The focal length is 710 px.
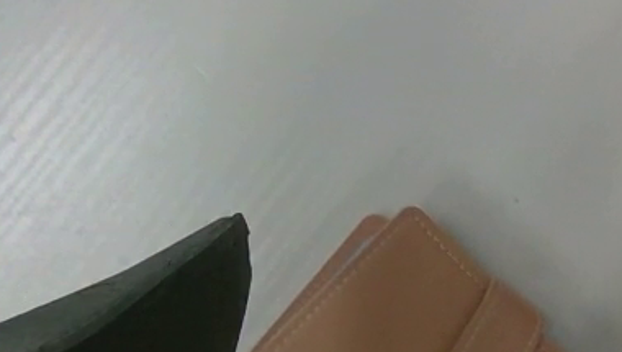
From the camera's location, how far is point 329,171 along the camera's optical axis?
23.3cm

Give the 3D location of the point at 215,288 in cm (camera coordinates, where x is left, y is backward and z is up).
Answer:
(1.6, -13.3, -2.0)

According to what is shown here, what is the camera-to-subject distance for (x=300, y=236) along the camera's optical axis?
233 mm

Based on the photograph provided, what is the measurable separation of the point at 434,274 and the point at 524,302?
3.1cm

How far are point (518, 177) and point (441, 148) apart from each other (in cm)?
2.8

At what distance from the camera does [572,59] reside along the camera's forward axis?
0.231 metres

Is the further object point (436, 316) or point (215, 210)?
point (215, 210)

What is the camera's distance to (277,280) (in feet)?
0.763

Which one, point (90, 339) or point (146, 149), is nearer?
point (90, 339)

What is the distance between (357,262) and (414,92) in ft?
0.199

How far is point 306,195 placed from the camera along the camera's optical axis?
0.766 ft

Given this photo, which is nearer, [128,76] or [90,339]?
[90,339]

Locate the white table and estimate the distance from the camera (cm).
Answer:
(94, 0), 24.0 cm

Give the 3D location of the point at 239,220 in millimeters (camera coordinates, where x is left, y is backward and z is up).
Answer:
(14, -150, -9)

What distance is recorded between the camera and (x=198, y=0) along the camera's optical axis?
239 mm

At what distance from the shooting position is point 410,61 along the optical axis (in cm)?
23.4

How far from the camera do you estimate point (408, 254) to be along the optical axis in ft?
0.693

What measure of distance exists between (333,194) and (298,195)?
1.1cm
